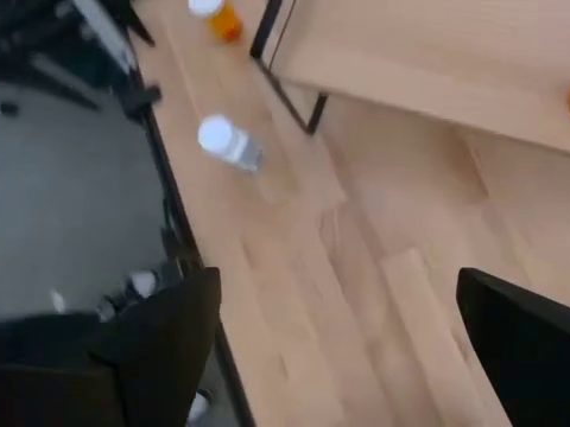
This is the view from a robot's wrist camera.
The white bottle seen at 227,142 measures 4 cm across.
